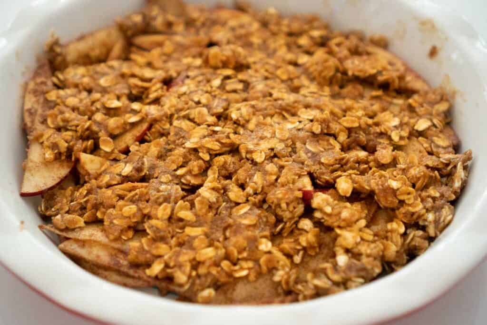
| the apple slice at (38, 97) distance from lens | 42.8 cm |
